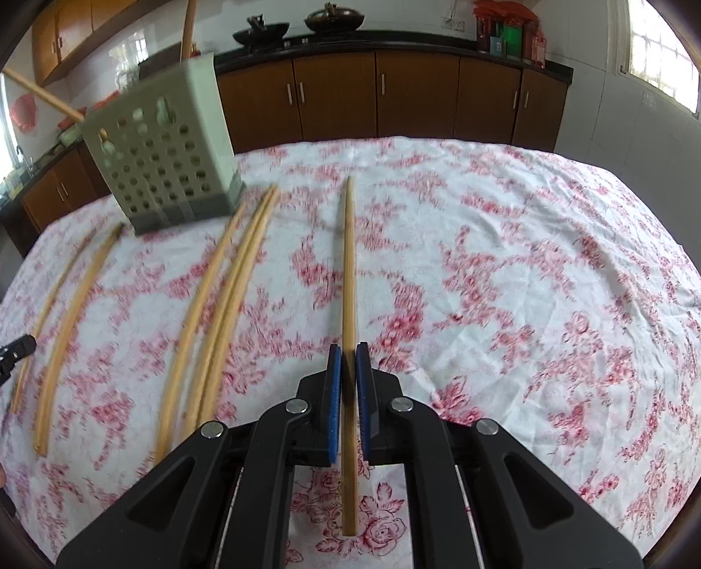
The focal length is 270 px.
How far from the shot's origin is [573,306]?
145 mm

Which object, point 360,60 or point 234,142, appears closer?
point 360,60

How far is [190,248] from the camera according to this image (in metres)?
0.203

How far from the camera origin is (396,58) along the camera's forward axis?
94.9cm

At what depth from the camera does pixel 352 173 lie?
265 mm

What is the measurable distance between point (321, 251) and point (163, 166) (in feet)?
0.526

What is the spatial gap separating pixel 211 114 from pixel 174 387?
202mm

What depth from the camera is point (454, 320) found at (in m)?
0.147

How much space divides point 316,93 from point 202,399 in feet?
4.494

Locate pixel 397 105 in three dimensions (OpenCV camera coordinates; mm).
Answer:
(234, -890, 1148)

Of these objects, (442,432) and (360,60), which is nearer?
(442,432)

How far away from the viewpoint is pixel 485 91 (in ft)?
3.438

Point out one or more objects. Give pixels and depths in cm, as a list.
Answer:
- green perforated utensil holder [162, 150]: 16.7 cm

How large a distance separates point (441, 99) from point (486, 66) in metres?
0.337

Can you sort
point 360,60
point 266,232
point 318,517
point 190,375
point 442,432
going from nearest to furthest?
point 442,432
point 318,517
point 190,375
point 266,232
point 360,60

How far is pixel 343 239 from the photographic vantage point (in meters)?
0.198

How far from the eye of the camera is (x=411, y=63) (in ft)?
3.171

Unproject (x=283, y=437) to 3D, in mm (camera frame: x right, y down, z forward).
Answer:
(-17, 39, 61)
